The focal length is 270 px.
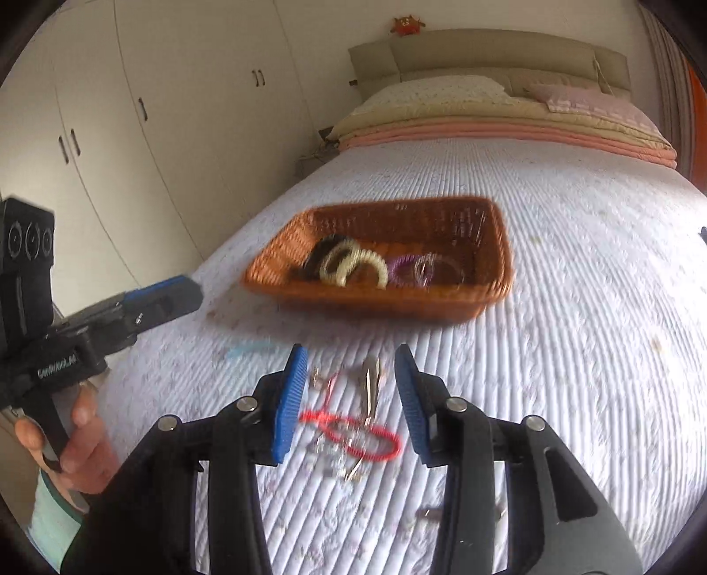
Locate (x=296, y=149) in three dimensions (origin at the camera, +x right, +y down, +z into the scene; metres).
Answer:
(-0.397, -0.989, 1.745)

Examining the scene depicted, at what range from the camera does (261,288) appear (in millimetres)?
278

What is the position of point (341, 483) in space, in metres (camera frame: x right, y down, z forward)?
(-0.008, 0.146, 0.165)

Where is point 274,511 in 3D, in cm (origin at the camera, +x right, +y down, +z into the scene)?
(-6.0, 17.3, 15.2)

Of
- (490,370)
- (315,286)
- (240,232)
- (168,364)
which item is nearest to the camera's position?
(490,370)

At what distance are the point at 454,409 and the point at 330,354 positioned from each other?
0.20 metres

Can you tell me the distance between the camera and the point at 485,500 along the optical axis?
0.04m

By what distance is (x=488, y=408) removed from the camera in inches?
7.07

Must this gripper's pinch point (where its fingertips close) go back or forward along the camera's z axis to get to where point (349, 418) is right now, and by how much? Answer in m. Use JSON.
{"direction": "forward", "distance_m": 0.079}

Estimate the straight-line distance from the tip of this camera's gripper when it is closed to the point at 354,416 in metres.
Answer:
0.11

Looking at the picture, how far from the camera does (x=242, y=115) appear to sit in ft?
4.15

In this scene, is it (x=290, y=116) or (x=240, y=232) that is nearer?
(x=240, y=232)

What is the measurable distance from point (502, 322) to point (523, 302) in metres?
0.04

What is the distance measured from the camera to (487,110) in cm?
82.0

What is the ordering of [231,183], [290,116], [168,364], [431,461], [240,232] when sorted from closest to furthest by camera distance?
1. [431,461]
2. [168,364]
3. [240,232]
4. [231,183]
5. [290,116]

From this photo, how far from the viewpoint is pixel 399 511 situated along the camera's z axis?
0.14 meters

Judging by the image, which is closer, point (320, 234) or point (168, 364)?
point (168, 364)

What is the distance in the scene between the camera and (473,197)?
0.31m

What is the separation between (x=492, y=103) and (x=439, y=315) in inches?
41.53

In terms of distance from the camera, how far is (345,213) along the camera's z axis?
0.39 metres

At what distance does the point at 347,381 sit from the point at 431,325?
9.9 cm

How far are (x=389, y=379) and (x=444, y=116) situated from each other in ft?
3.60

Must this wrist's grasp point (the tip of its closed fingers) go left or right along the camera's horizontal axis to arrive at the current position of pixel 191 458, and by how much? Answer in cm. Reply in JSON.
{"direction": "left", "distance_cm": 5.0}

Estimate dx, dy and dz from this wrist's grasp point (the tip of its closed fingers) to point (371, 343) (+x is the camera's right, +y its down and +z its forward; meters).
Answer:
(0.018, 0.018, 0.135)

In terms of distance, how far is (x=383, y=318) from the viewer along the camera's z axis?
284 mm

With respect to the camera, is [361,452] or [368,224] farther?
[368,224]

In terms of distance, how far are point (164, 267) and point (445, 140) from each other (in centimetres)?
129.9
